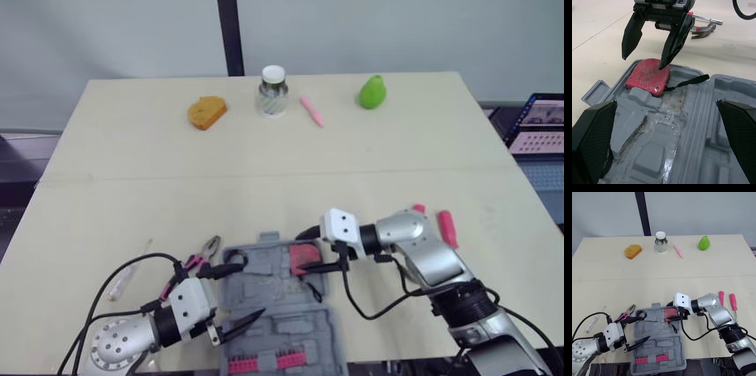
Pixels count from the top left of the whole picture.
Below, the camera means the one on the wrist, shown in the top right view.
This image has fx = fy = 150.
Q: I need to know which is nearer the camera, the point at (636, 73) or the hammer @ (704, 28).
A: point at (636, 73)
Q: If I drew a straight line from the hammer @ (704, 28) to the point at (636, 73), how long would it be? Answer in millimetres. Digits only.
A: 229
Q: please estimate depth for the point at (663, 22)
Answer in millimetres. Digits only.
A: 214
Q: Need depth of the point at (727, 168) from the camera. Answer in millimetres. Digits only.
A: 141
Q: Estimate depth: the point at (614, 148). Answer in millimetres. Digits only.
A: 154
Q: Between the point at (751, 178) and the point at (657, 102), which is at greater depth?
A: point at (657, 102)
